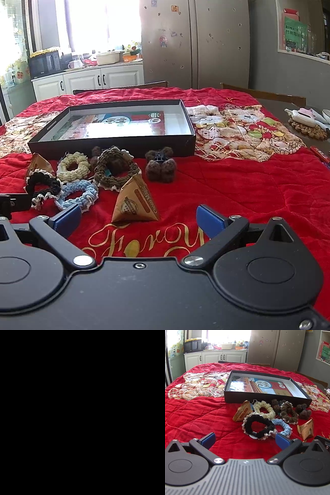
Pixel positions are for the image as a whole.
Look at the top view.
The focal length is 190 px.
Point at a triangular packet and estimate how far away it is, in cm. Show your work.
Location: (135, 203)
Edges: (133, 175), (135, 220)
Apparent size = √((135 − 133)² + (220 − 175)²) = 45 px
True size ≈ 5.2 cm
Depth = focal length × true size / apparent size = 190 × 5.2 / 45 = 22.0 cm
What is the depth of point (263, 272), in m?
0.042
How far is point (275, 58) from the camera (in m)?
0.949
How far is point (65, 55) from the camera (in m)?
1.850
